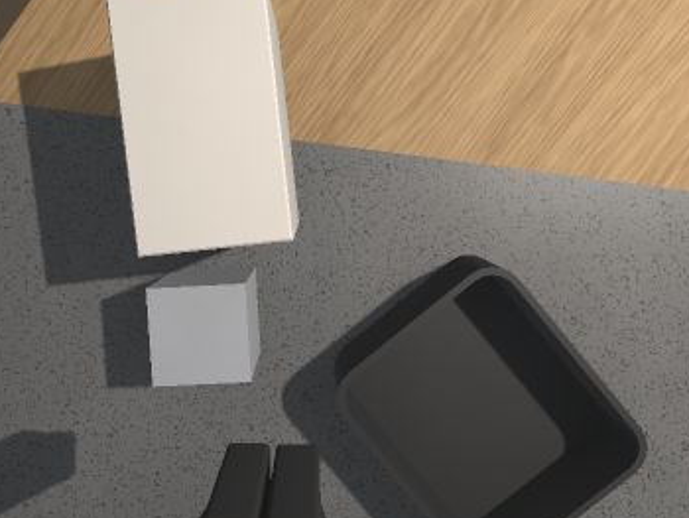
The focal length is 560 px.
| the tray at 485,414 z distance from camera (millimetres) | 272 |
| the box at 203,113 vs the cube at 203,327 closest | box |
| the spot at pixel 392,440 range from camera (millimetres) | 272 |
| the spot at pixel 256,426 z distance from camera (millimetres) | 271 |
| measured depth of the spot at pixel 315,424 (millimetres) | 272 |
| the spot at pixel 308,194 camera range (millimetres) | 256 |
